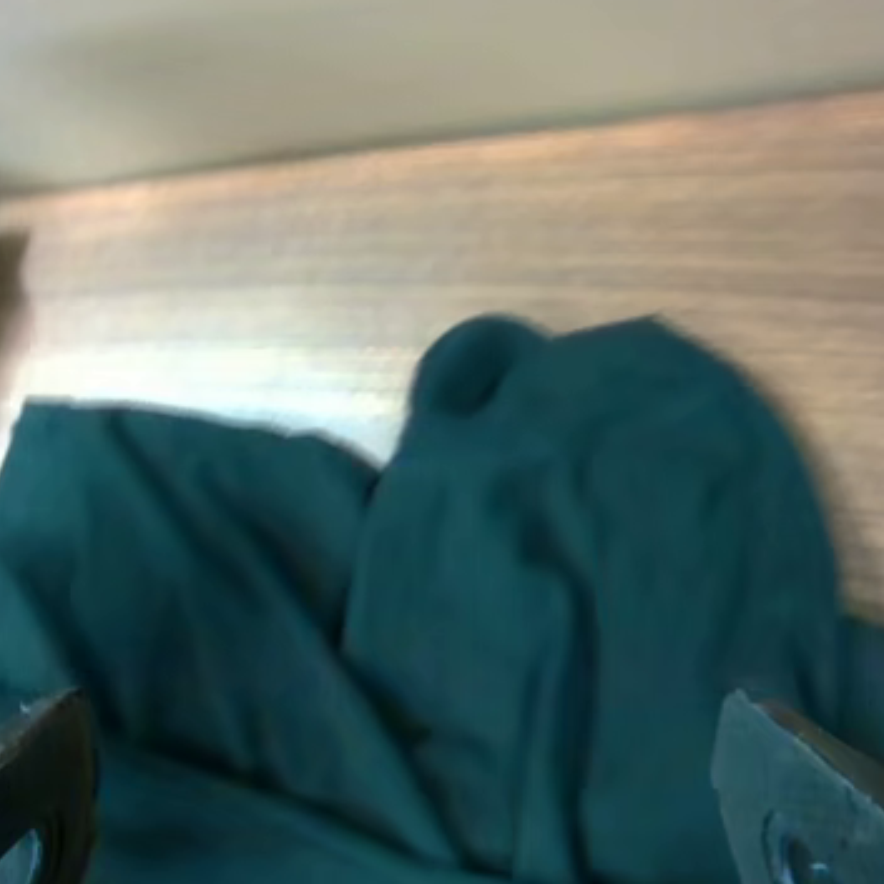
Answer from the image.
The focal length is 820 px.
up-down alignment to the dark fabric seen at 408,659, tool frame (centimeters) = down by 17.5
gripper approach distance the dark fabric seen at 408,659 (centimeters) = 22.2
